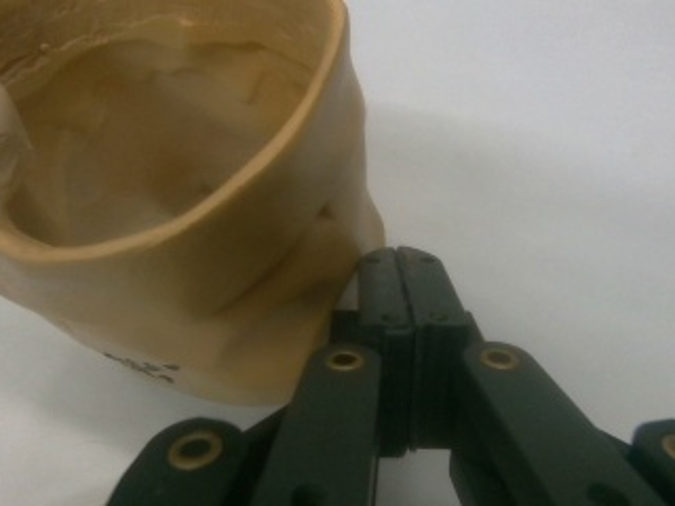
Relative to the camera, the point at (532,367) sits at a depth of 0.066 meters.
Relative to the camera, the point at (53,131) sits at a depth of 0.095 meters.
The point at (638,292) appears at a camera distance of 0.122 meters.
Relative to the camera, the point at (654,85) sits at a depth of 0.161 meters.
